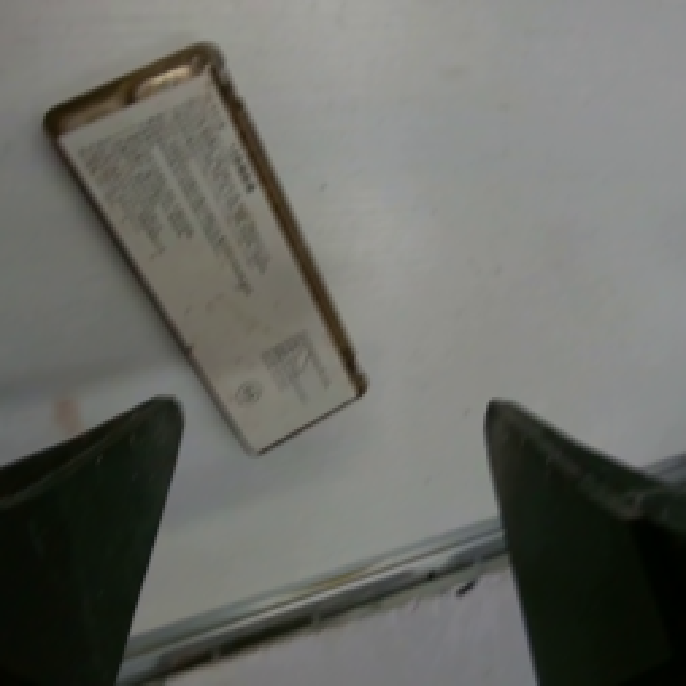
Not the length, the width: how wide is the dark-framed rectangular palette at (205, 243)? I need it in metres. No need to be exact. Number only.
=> 0.05
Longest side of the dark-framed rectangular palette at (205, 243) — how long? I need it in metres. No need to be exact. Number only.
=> 0.13
